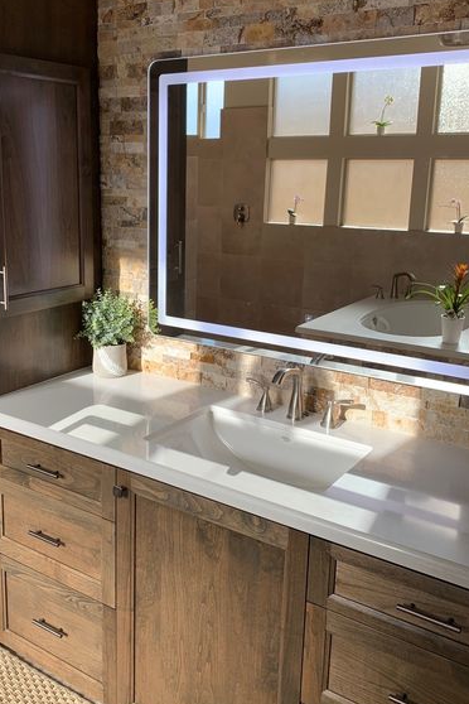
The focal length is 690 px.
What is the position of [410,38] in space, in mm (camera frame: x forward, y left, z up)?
(1740, -447, 796)

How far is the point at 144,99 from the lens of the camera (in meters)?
2.27

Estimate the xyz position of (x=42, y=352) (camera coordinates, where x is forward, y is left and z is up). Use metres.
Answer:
(2.35, 0.66, 0.00)

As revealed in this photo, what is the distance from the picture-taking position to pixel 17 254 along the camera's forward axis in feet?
7.04

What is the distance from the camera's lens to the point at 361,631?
152cm

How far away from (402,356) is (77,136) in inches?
50.9

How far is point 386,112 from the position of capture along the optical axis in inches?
70.9

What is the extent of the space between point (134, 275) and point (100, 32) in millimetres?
847

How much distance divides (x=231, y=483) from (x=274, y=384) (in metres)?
0.46

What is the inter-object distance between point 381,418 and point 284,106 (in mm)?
939

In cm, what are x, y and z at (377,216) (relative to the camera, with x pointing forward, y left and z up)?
(185, -38, 36)

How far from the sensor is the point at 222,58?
2.05 m

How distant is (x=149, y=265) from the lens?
238cm

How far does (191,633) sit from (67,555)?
0.46 metres

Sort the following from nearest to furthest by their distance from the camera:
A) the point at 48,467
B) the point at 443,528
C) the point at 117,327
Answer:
1. the point at 443,528
2. the point at 48,467
3. the point at 117,327

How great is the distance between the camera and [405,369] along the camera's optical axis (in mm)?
1929

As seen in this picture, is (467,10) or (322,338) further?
(322,338)

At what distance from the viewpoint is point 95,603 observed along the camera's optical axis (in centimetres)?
201

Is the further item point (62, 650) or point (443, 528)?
point (62, 650)

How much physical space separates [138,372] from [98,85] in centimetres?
103

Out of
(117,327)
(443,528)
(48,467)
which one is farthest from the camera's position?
(117,327)

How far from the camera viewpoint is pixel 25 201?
215 centimetres

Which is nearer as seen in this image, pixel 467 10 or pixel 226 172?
pixel 467 10
